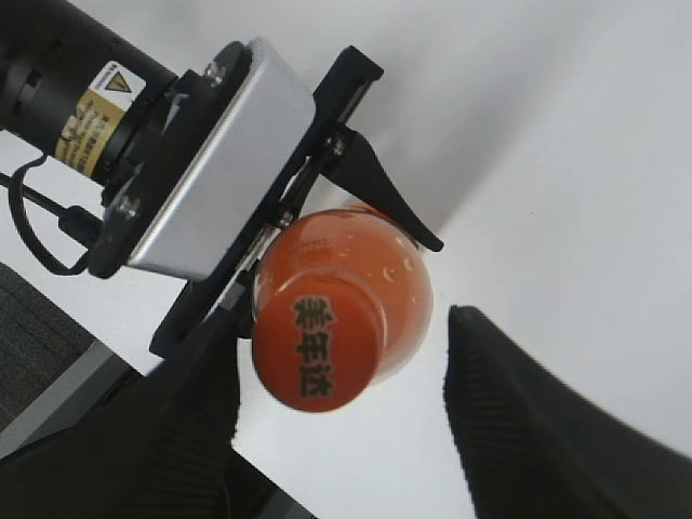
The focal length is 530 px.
**Question:** Quick check: width of the orange cap in inches? Format: JSON
**Answer:** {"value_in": 1.2}

**Question:** I want to know how far the bottle is from the camera. I need it in inches. Format: JSON
**Answer:** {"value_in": 4.6}

**Question:** Work out how far the bottle at pixel (342, 294) is from the orange cap at pixel (318, 335). I need it in inches. Format: JSON
**Answer:** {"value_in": 0.4}

